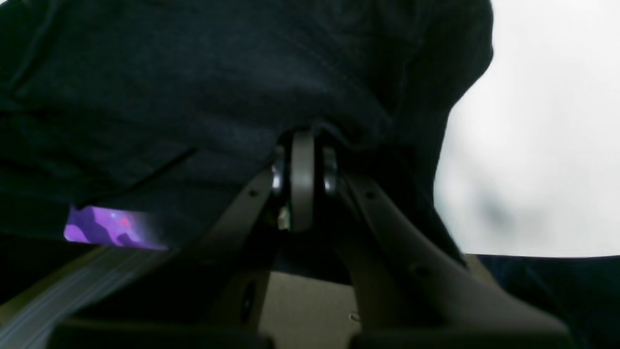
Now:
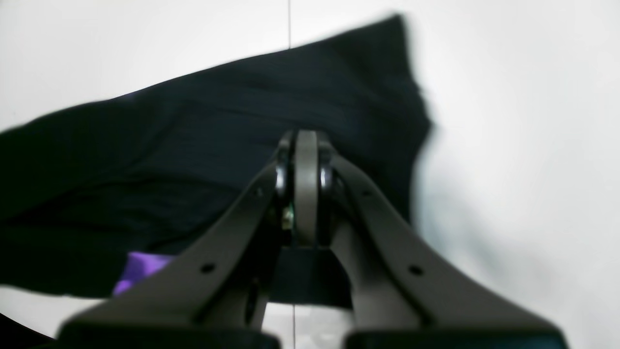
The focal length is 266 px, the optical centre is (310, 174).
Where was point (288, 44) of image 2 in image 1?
out of view
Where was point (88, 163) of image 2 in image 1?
out of view
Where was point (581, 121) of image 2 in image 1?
out of view
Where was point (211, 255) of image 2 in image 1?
on the gripper
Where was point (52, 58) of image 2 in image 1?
out of view
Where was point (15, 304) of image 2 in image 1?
out of view
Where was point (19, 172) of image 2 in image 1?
out of view
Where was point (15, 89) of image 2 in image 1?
out of view
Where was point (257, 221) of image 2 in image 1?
on the gripper
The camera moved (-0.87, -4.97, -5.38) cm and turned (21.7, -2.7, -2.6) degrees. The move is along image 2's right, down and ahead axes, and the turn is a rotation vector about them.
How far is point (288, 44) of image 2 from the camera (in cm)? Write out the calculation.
Same point in image 1: out of view, so can't triangulate
Depth by eye ≈ 21.9 cm
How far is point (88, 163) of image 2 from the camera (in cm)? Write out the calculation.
Same point in image 1: out of view, so can't triangulate
Depth by eye ≈ 22.5 cm
